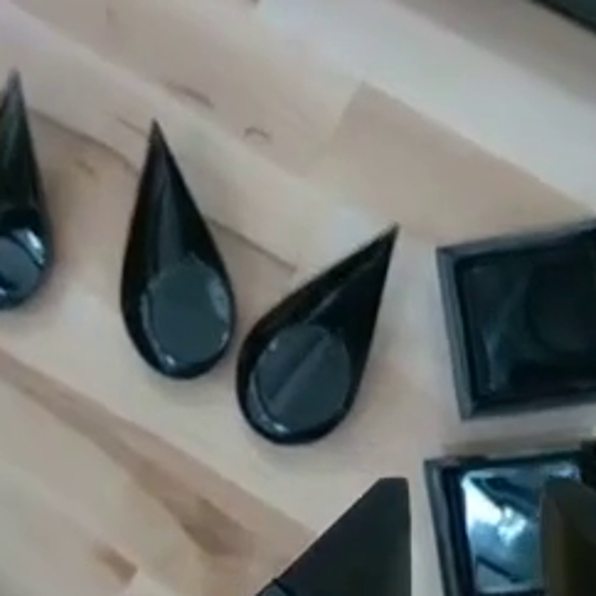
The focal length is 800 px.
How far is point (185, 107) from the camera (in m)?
0.322
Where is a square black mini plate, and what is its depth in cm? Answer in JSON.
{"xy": [533, 281], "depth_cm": 27.8}
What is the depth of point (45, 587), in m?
0.352
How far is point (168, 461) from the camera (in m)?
0.332
